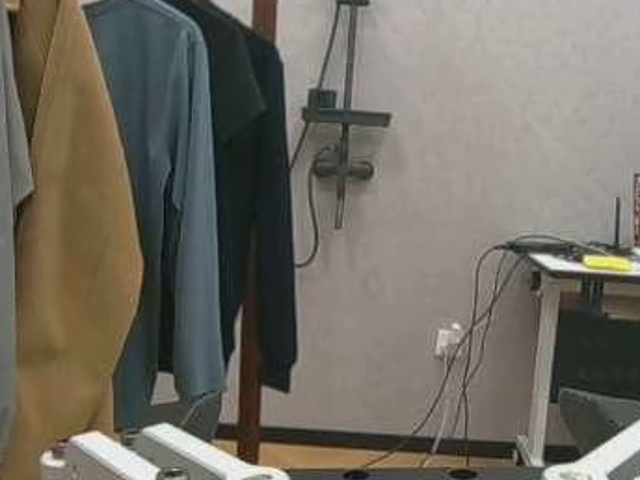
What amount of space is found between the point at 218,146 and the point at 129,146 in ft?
0.49

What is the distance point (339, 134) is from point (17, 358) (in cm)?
155.3

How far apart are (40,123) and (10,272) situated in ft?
0.61

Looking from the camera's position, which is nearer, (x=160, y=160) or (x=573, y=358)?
(x=160, y=160)

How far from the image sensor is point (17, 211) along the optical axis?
0.91 metres

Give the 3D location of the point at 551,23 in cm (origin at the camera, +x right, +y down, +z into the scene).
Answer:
(72.5, -67.8, 224.9)

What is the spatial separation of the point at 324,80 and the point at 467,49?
460mm

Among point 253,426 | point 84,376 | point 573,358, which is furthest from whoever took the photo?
point 573,358

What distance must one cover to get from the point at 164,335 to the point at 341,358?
1.27m

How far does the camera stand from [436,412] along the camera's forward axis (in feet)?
7.91

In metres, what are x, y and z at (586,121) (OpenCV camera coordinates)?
(0.848, -0.375, 2.280)

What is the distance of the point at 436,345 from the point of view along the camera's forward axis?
2391mm

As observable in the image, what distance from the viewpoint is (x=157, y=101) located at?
1.15 metres

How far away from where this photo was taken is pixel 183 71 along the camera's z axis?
1135 mm

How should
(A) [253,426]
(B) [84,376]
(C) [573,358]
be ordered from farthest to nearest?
(C) [573,358]
(A) [253,426]
(B) [84,376]

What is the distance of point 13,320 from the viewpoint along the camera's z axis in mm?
872

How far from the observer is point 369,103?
7.577 ft

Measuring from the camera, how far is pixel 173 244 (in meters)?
1.17

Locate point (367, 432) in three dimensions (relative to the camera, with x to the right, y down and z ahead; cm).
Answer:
(16.0, 64.2, 243.9)

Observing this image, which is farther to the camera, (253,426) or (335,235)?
(335,235)

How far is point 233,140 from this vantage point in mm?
1258

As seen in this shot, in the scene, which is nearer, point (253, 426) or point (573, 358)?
point (253, 426)

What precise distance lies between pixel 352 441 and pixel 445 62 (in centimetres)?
127.0
